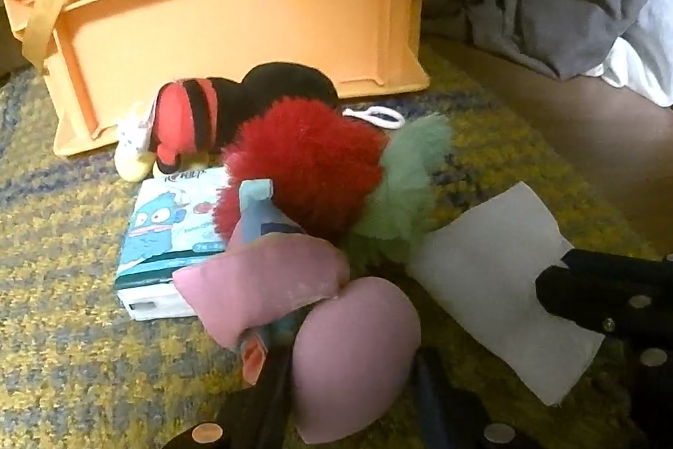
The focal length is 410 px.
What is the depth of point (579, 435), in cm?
12.2
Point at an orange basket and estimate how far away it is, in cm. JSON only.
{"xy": [237, 11], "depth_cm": 21.7}
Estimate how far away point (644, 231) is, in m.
0.201
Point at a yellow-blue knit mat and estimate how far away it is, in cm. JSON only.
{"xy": [22, 332], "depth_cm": 14.9}
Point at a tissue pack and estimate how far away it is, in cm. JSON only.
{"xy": [170, 233], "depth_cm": 15.5}
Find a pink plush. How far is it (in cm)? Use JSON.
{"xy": [349, 359], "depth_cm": 10.4}
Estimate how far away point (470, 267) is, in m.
0.162
